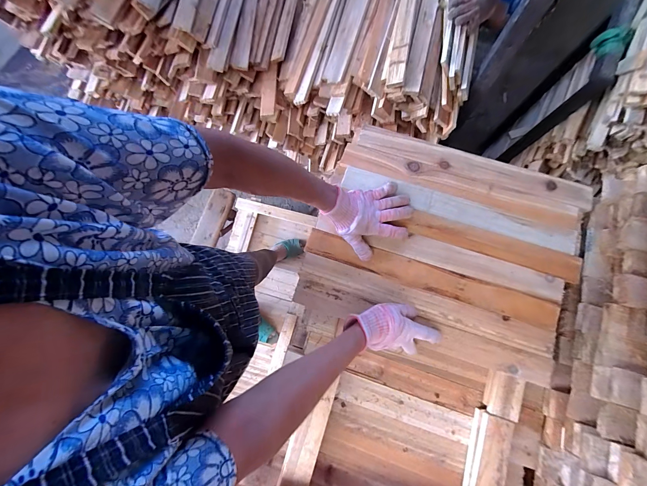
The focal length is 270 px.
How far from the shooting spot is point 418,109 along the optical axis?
0.89 m

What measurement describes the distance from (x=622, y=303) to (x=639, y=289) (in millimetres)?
33

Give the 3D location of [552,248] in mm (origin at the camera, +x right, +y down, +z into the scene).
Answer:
(454, 10, 541)

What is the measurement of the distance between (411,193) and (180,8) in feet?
3.08

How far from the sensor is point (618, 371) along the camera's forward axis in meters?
0.43

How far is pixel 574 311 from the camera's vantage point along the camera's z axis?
0.55 m

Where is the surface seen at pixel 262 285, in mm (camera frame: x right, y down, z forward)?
(-300, 210, 1337)

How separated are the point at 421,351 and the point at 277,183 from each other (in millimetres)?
452

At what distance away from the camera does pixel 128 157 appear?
237 millimetres

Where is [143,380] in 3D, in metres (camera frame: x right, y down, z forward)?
(-0.162, 0.123, 0.245)

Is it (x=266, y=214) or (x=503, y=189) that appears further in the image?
(x=266, y=214)

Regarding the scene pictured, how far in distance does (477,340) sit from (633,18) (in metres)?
1.30

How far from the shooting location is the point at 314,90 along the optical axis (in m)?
1.01

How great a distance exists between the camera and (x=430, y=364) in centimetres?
57.1

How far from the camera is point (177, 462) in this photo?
0.24 meters

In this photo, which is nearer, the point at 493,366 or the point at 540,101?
the point at 493,366

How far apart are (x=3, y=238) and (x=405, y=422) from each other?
2.086 feet

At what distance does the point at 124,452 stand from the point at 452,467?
1.924ft

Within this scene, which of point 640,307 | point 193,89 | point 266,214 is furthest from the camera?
point 266,214

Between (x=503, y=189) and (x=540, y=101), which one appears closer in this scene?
(x=503, y=189)

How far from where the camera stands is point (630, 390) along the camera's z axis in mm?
421

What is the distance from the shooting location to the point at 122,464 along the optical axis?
19.0 centimetres

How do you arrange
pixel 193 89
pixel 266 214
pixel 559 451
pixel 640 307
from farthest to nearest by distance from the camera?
1. pixel 266 214
2. pixel 193 89
3. pixel 559 451
4. pixel 640 307
